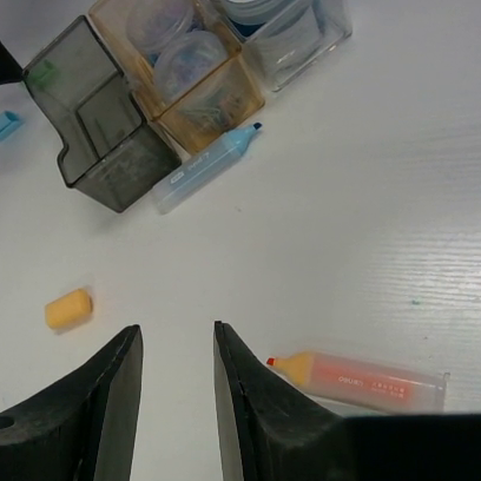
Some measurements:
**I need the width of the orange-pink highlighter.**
~0.025m

